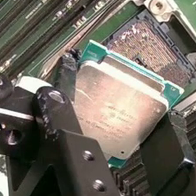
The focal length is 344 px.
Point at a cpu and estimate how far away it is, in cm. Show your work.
Location: (122, 98)
Edges: (78, 65), (151, 130)
Apparent size = sqrt((151 - 78)^2 + (130 - 65)^2) = 98 px
Real size: about 4.2 cm
Distance from the camera = focal length * real size / apparent size = 344 * 4.2 / 98 = 14.7 cm
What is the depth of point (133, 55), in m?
0.187
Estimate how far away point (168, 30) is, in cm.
18.1
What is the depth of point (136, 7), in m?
0.176
